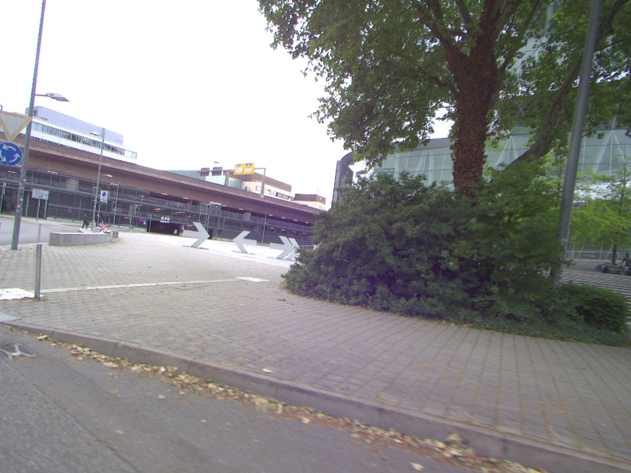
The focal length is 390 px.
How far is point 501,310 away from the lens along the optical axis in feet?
30.1

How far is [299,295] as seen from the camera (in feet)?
33.3

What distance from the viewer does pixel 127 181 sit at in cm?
7373

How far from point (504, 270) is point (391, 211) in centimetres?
322

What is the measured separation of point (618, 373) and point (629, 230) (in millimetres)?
35382

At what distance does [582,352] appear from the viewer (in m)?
7.26

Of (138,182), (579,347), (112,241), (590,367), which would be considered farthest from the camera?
(138,182)

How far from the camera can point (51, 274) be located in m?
8.75

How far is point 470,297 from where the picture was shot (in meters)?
9.71

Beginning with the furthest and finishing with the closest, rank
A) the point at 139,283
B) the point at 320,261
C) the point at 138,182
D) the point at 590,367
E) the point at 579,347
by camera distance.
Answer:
1. the point at 138,182
2. the point at 320,261
3. the point at 139,283
4. the point at 579,347
5. the point at 590,367

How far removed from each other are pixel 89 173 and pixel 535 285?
75641 millimetres

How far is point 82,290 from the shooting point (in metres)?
7.27

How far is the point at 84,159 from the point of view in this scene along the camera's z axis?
64.3 m

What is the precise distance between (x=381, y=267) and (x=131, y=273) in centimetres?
680

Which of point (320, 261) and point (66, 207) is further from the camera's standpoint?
point (66, 207)

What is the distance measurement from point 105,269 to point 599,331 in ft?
41.9

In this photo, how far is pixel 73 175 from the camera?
6663cm

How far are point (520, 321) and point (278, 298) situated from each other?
5.76m

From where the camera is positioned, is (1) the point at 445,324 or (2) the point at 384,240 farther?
(2) the point at 384,240

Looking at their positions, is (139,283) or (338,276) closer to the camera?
(139,283)

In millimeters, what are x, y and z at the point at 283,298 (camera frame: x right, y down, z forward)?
(-759, 1413, 9167)

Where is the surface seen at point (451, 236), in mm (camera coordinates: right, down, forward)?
(3501, 10, 10265)

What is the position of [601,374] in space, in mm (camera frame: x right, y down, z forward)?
(4029, 1878, 5690)
